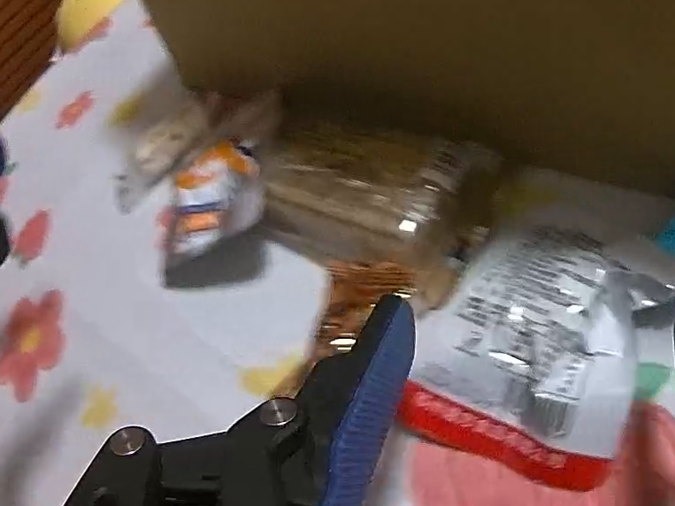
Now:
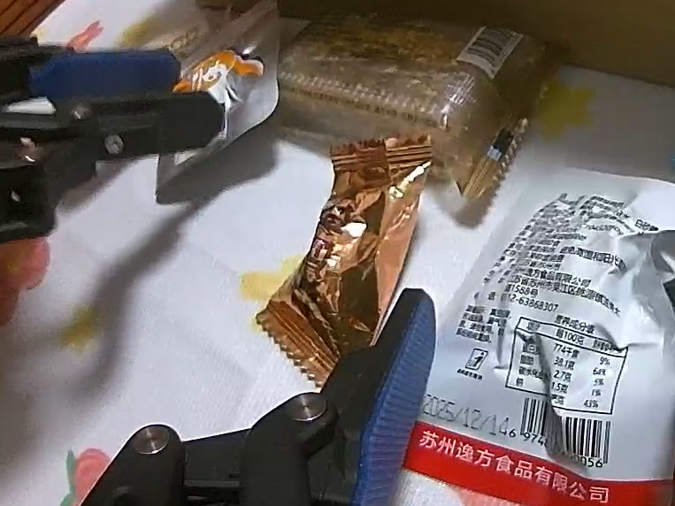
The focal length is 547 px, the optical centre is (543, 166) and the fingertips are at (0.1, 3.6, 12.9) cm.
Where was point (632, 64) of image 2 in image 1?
[585, 164]
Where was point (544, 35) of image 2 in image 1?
[503, 139]
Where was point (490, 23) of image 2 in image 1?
[451, 134]
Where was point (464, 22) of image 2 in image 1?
[427, 132]
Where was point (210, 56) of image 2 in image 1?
[210, 147]
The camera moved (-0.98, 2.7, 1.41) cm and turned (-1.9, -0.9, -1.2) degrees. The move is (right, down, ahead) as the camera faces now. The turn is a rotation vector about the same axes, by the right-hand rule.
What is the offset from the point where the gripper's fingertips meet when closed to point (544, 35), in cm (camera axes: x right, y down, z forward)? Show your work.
Match in image 1: (503, 139)
Lens distortion: small
With the camera's turn undone = (503, 139) rotated by (1.9, 0.9, 1.2) degrees = (512, 120)
Parallax in y = 120 − 35 = 85 px
Pixels from centre = 120 − 166 = -46 px
Depth = (focal length × move down − pixels from centre × move ahead) / parallax = (547 × 2.7 − (-46) × 1.41) / 85 = (1476.9 − (-64.86)) / 85 = 1541.76 / 85 = 18.1 cm
Right of the camera = (x − centre x) × depth / focal length = (544 − 543) × 18.1 / 547 = 0.0 cm
Down from the camera = (y − centre y) × depth / focal length = (35 − 166) × 18.1 / 547 = -4.3 cm
Offset = (right, down, depth) − fingertips = (0.0, -4.3, 18.1) − (0.1, 3.6, 12.9) = (-0.1, -7.9, 5.2) cm
If I closed now, would that point be between the fingertips? no
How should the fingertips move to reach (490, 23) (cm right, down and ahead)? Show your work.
Match in image 1: (451, 134)
Lens distortion: small
With the camera's turn undone = (451, 134) rotated by (1.9, 0.9, 1.2) degrees = (460, 114)
Parallax in y = 114 − 23 = 91 px
Pixels from centre = 114 − 166 = -52 px
Depth = (focal length × move down − pixels from centre × move ahead) / parallax = (547 × 2.7 − (-52) × 1.41) / 91 = (1476.9 − (-73.32)) / 91 = 1550.22 / 91 = 17.0 cm
Right of the camera ≈ -1.7 cm
Down from the camera ≈ -4.6 cm
Offset = (right, down, depth) − fingertips = (-1.7, -4.6, 17.0) − (0.1, 3.6, 12.9) = (-1.8, -8.2, 4.1) cm
If I closed now, would that point be between the fingertips? no
